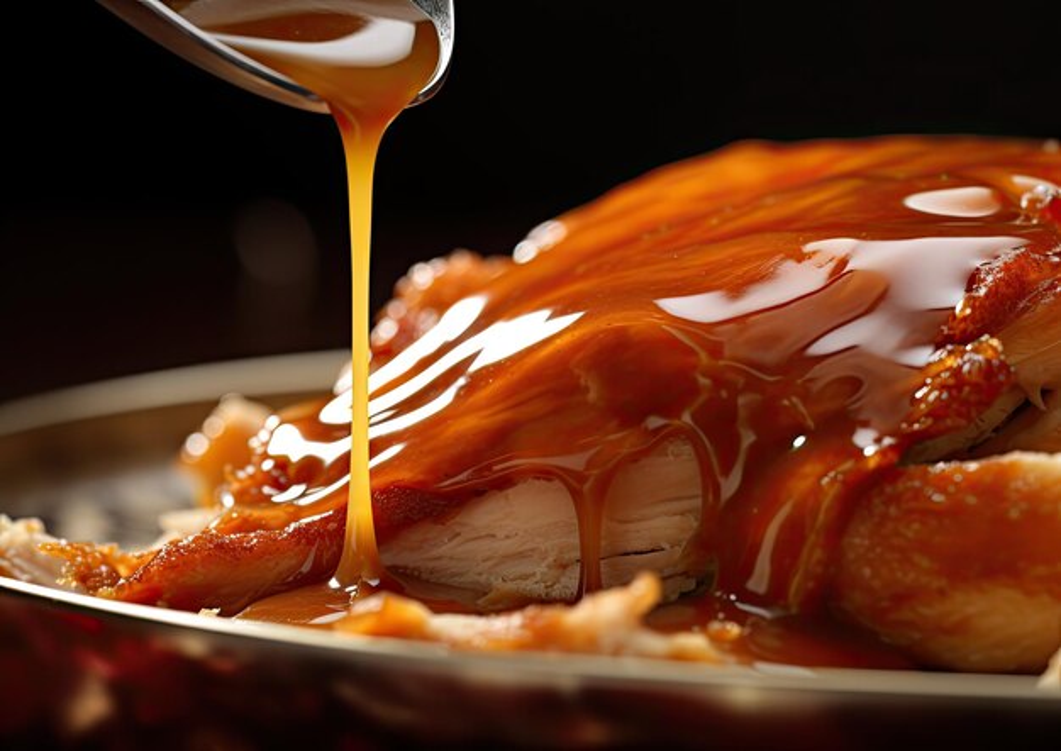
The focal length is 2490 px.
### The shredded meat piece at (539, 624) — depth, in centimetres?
38.9 cm

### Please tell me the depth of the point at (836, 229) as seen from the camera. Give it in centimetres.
47.0 cm

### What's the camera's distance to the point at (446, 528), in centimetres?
45.9 cm

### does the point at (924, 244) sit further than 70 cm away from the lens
no

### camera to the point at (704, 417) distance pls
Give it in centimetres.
43.9 cm

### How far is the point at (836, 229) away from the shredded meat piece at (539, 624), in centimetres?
12.0 cm

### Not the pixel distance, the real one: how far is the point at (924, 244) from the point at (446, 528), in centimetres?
10.2 cm

